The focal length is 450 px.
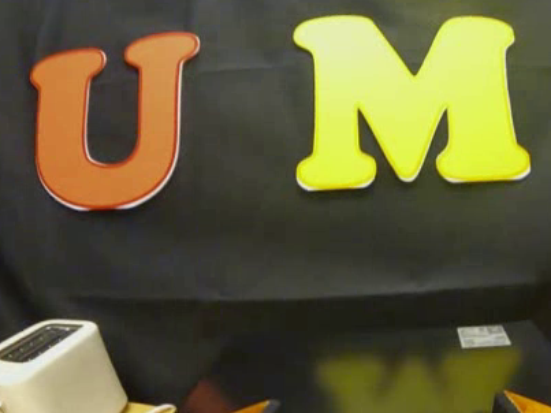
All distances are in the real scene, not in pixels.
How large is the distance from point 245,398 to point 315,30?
0.531 m

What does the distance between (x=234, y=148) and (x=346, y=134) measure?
0.501ft

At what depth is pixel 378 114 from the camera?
0.562 m

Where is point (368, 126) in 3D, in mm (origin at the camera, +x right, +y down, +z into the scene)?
(121, -122, 566)

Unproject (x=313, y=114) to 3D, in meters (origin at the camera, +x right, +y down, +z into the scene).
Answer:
(0.048, -0.141, 0.577)

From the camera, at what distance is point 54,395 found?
42.4cm

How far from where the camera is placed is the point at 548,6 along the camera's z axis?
0.516 meters

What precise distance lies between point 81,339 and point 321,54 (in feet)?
1.776

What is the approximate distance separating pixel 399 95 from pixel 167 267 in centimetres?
41.6

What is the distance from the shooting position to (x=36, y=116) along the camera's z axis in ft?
2.060

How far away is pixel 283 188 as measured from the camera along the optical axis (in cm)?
57.6

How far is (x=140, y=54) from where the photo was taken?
0.615 meters

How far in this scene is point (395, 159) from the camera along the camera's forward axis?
1.821ft

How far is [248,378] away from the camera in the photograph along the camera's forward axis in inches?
12.64

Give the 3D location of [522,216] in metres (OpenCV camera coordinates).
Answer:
(0.327, 0.014, 0.515)

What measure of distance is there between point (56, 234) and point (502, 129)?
0.681m

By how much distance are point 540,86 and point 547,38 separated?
9.7cm

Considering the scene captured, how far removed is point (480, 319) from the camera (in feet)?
1.703

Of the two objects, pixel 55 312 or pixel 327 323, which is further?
pixel 55 312
